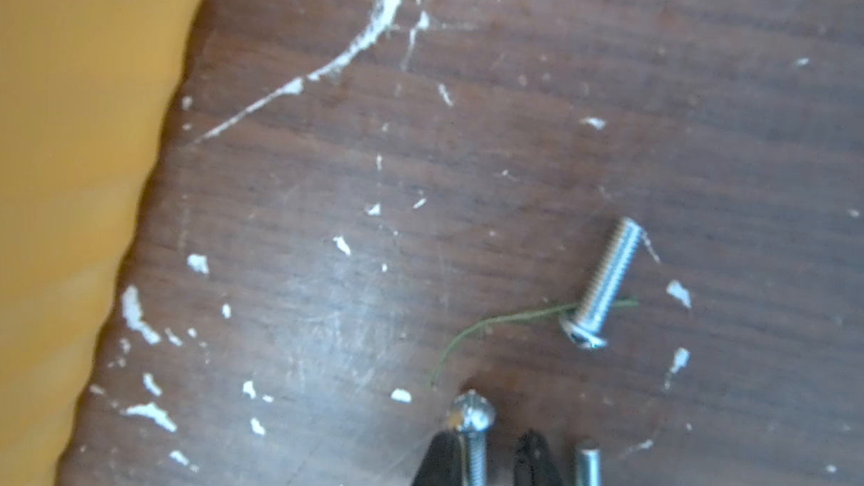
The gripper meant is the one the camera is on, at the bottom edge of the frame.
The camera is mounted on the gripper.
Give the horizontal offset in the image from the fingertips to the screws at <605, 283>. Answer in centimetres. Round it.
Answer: 2 cm to the right
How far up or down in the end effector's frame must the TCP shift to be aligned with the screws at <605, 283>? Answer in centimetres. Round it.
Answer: 3 cm up
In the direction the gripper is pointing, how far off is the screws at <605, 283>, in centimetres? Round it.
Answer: 1 cm
